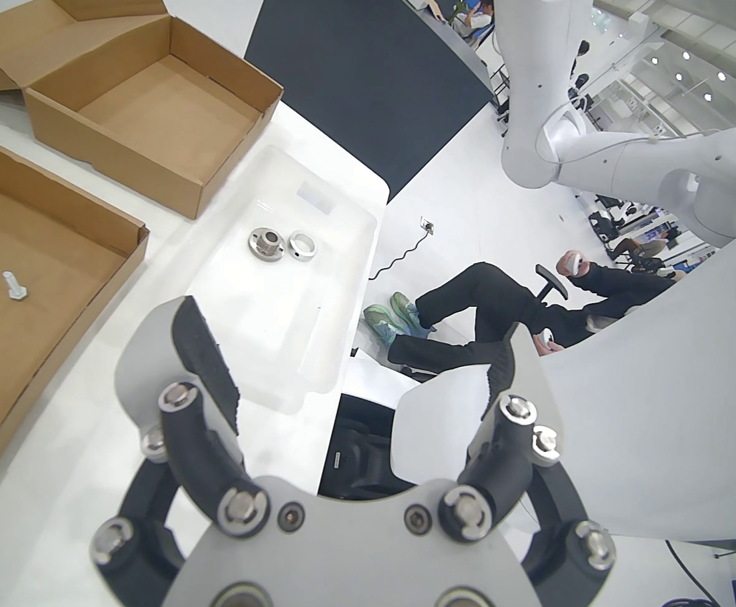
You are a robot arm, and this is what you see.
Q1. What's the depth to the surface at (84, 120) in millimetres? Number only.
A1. 295

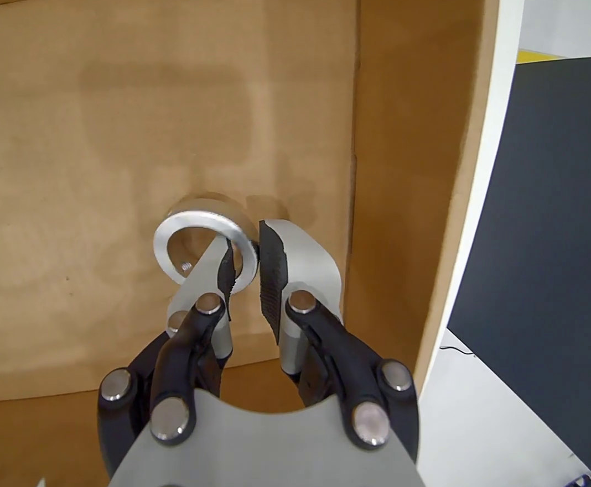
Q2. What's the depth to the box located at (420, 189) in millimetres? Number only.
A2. 98

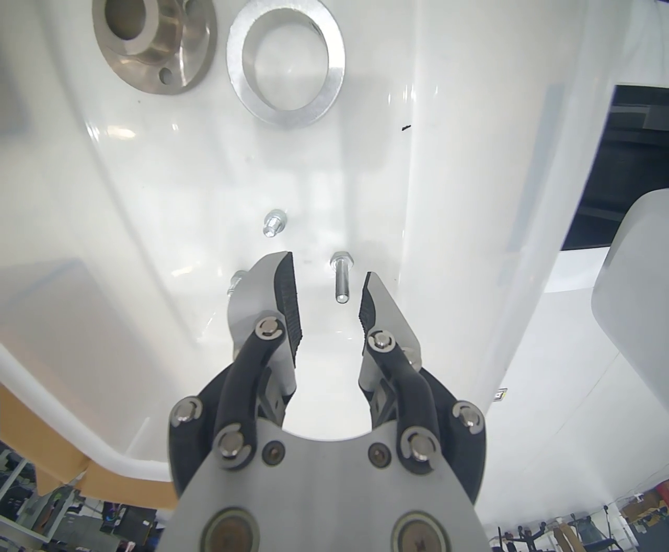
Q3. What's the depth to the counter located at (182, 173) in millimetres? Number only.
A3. 141

